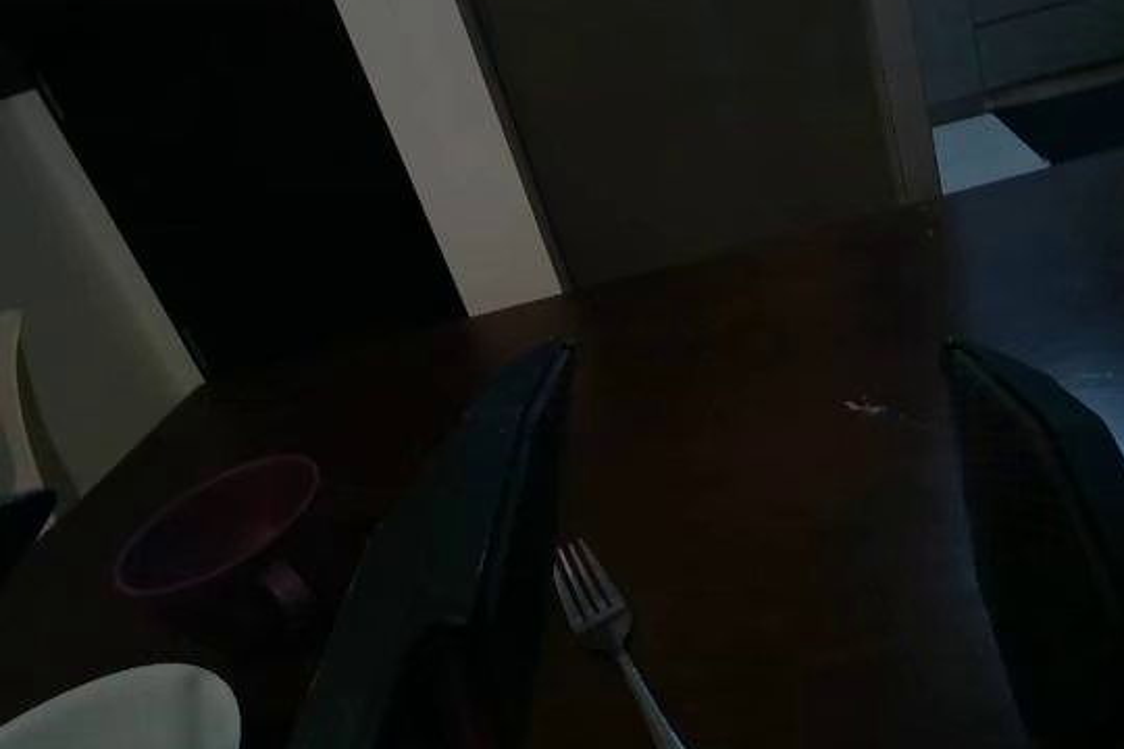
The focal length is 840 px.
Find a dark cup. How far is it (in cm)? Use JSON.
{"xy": [211, 583], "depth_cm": 35.2}
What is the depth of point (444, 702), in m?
0.066
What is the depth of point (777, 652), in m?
0.293
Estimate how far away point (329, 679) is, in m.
0.062
